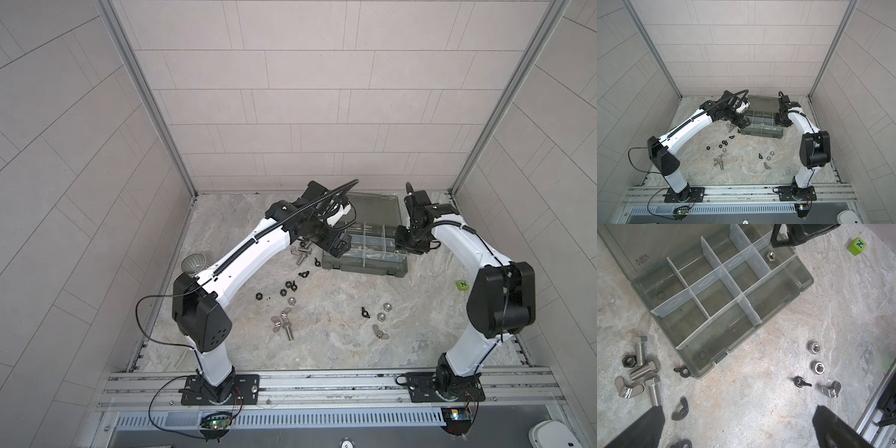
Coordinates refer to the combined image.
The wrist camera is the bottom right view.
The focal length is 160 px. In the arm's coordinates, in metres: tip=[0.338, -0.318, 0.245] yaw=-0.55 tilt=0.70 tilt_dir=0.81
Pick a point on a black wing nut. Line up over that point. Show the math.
Black wing nut: pixel (683, 412)
Spot straight below the gripper: (717, 375)
Offset right in the image ≈ -0.061 m
Offset up in the image ≈ -0.060 m
Image right, in the arm's axes = (cos(yaw), sin(yaw)) = (cos(-0.55), sin(-0.55)) = (0.853, -0.523)
Image up, in the arm's axes = (-sin(yaw), cos(yaw)) = (0.523, 0.853)
Move = offset right × image right + offset up × image up = -0.061 × (0.853, -0.523) + (-0.060) × (0.523, 0.853) = (-0.083, -0.019) m
Target = tip + move = (0.338, -0.318) + (-0.083, -0.019) = (0.255, -0.337) m
Distance to move = √((-0.083)² + (-0.019)²) = 0.085 m
Already lined up (within 0.02 m)? 0.085 ≥ 0.02, so no
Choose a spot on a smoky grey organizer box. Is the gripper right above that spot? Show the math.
Smoky grey organizer box: pixel (766, 316)
Spot straight below the gripper: (717, 375)
Offset right in the image ≈ 0.101 m
Offset up in the image ≈ 0.114 m
Image right, in the arm's axes = (cos(yaw), sin(yaw)) = (cos(-0.55), sin(-0.55)) = (0.853, -0.523)
Image up, in the arm's axes = (-sin(yaw), cos(yaw)) = (0.523, 0.853)
Move = offset right × image right + offset up × image up = 0.101 × (0.853, -0.523) + 0.114 × (0.523, 0.853) = (0.146, 0.044) m
Target = tip + move = (0.338, -0.318) + (0.146, 0.044) = (0.484, -0.274) m
Distance to move = √(0.146² + 0.044²) = 0.152 m
Lined up (within 0.02 m)? 0.152 ≥ 0.02, so no
